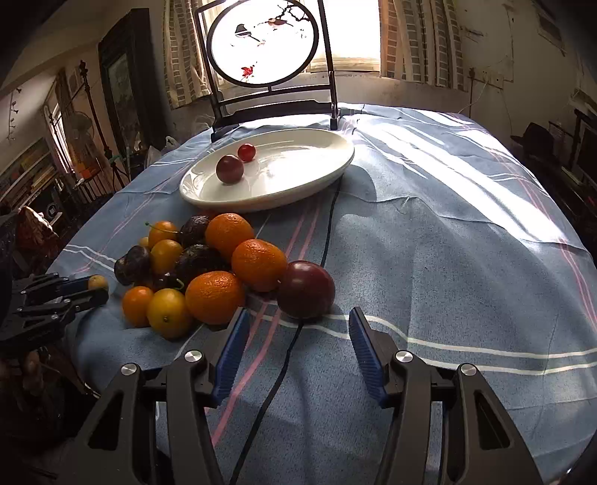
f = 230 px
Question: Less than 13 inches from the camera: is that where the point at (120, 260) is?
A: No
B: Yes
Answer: B

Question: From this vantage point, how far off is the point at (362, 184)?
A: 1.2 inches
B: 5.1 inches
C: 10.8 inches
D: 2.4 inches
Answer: C

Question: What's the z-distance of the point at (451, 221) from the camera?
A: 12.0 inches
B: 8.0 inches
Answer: B

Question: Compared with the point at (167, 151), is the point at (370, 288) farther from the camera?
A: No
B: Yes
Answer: A

